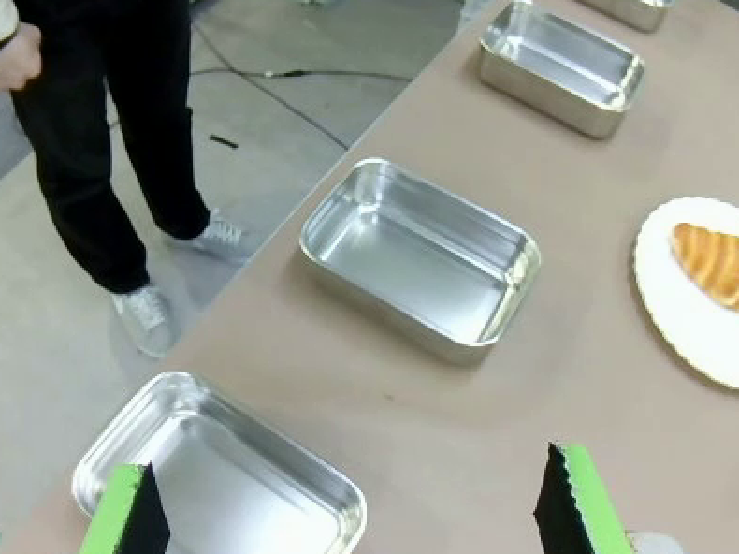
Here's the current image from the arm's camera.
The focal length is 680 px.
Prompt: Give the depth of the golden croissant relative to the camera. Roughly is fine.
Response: I'd say 23 in.

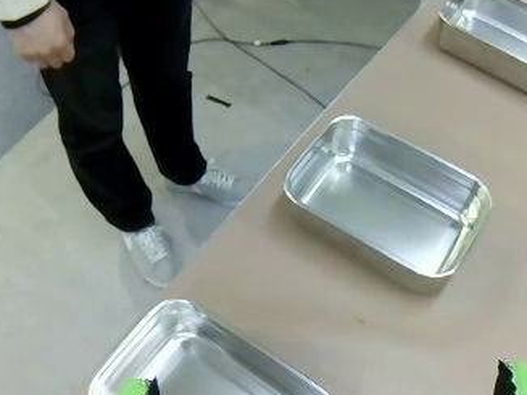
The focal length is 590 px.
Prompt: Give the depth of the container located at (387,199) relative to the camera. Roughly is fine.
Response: I'd say 24 in.

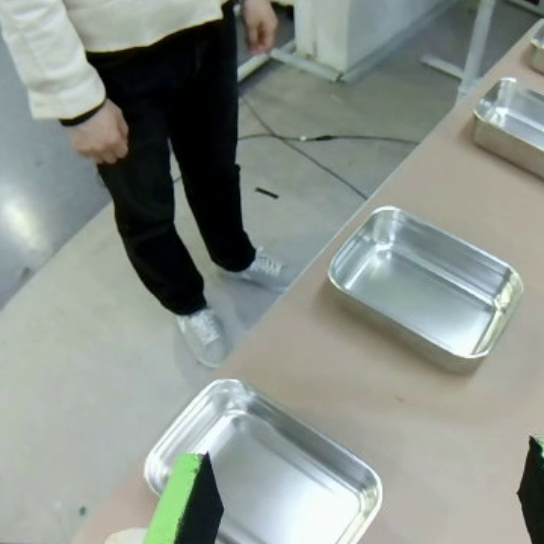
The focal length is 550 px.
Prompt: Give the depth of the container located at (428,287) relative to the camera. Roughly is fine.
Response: I'd say 24 in.

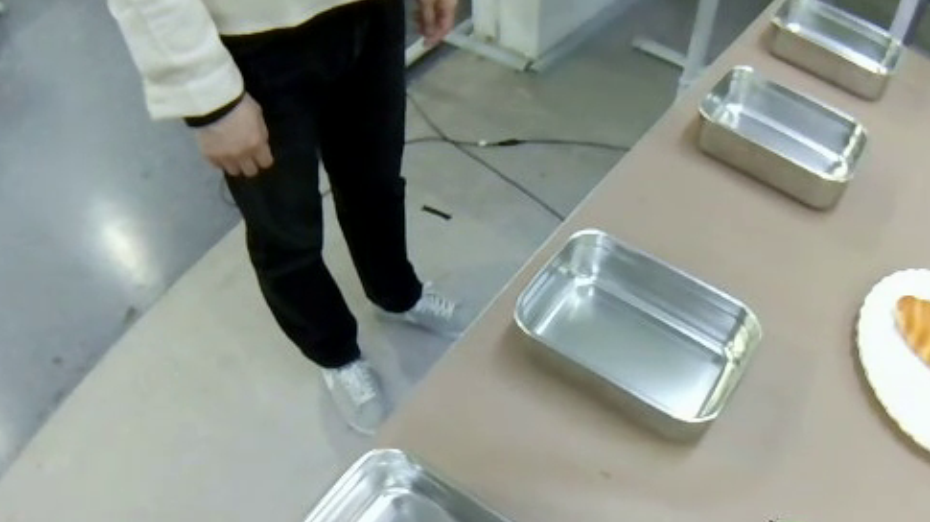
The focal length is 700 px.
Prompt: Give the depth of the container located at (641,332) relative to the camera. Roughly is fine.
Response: I'd say 24 in.

